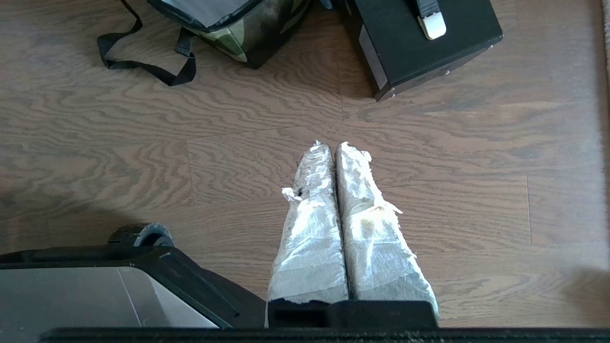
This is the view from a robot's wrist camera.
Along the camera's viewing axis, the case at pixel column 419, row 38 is 41.8 centimetres out.
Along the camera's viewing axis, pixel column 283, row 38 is 53.7 centimetres out.
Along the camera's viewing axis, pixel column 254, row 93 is 57.8 centimetres out.
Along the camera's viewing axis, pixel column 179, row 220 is 60.0 centimetres out.
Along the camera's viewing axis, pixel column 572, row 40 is 54.6 centimetres out.
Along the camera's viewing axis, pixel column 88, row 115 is 59.6 centimetres out.
